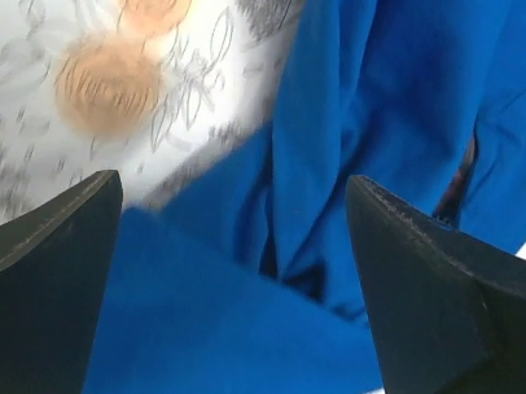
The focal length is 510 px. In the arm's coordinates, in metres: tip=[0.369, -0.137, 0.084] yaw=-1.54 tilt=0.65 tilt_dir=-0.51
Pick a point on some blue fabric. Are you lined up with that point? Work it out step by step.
Blue fabric: pixel (483, 1)
Going straight down, the gripper lands at: (172, 117)
Gap right in the picture: about 0.094 m
Gap up in the picture: about 0.049 m
Picture right, in the arm's axes = (cos(yaw), sin(yaw)) = (cos(-1.54), sin(-1.54)) = (0.031, -1.000)
Picture up, in the arm's axes = (-sin(yaw), cos(yaw)) = (1.000, 0.031)
Move = gap right * picture right + gap up * picture up = 0.094 * (0.031, -1.000) + 0.049 * (1.000, 0.031) = (0.052, -0.092) m
Goal = tip + move = (0.369, -0.137) + (0.052, -0.092) = (0.421, -0.229) m
Distance to move = sqrt(0.052^2 + (-0.092)^2) = 0.106 m
Lined up (within 0.02 m)? 0.106 >= 0.02, so no
